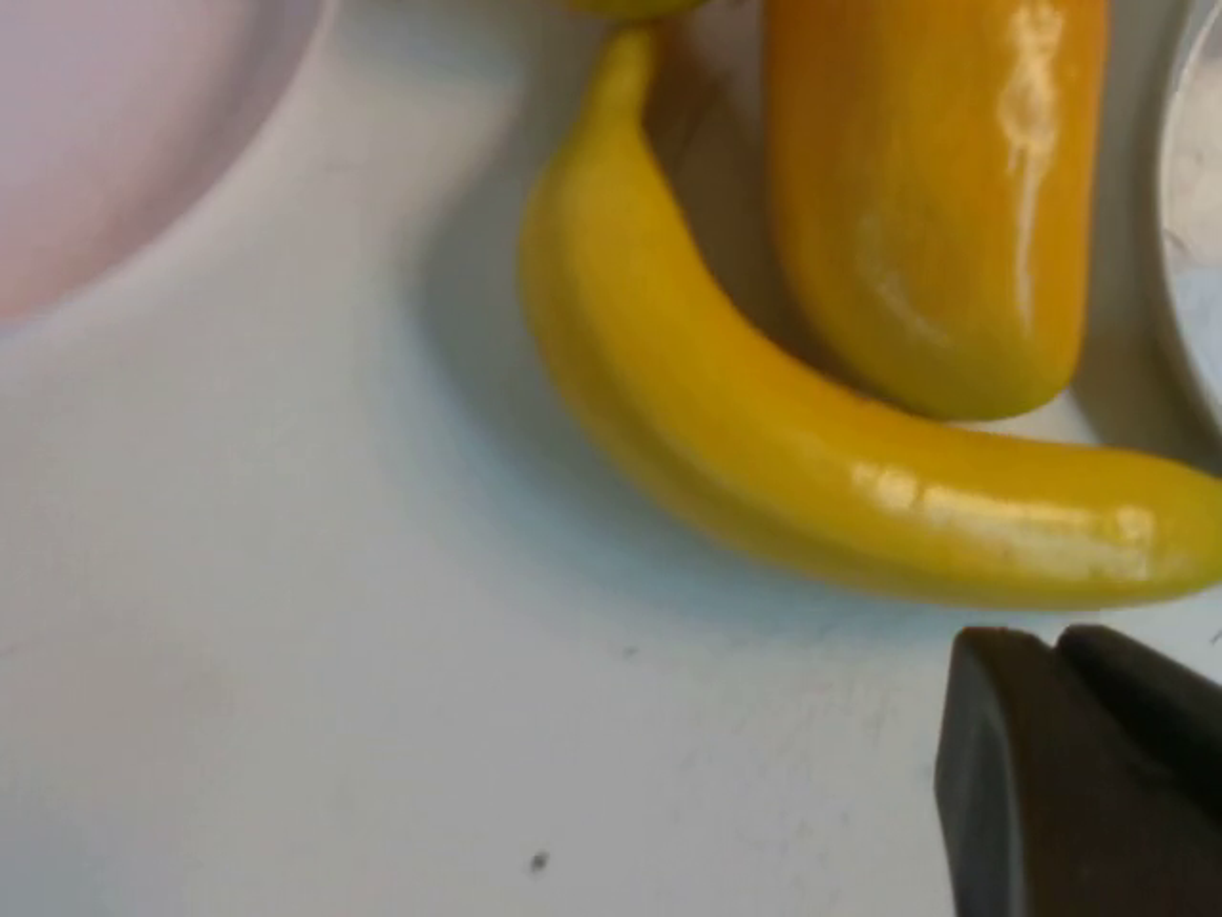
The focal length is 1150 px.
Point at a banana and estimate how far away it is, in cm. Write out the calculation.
Pixel: (816, 478)
Endpoints: (544, 173), (1080, 607)
Apparent size = sqrt((1080 - 544)**2 + (607 - 173)**2) = 690 px
Physical size ~ 13.6 cm
Distance = focal length * physical size / apparent size = 1150 * 13.6 / 690 = 22.7 cm
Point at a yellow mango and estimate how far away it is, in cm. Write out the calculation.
Pixel: (936, 123)
Endpoints: (774, 210), (1091, 210)
Apparent size = 1091 - 774 = 317 px
Physical size ~ 5.8 cm
Distance = focal length * physical size / apparent size = 1150 * 5.8 / 317 = 21.0 cm
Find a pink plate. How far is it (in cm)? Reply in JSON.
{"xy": [134, 100], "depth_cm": 23.5}
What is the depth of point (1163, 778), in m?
0.082
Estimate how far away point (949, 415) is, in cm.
23.3
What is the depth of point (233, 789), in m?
0.238
